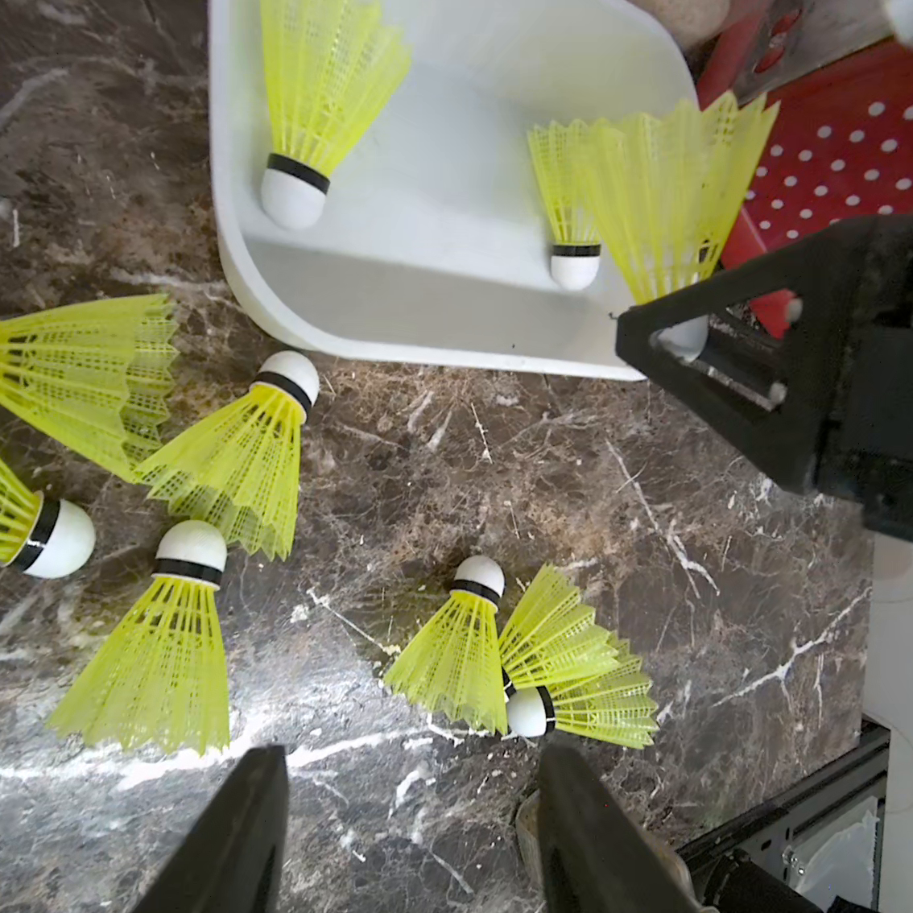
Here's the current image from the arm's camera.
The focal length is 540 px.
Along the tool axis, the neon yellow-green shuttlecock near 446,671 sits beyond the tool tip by 12.1 centimetres.
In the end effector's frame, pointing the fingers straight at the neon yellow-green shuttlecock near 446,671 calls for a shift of 1.7 centimetres to the right and 10.5 centimetres down.
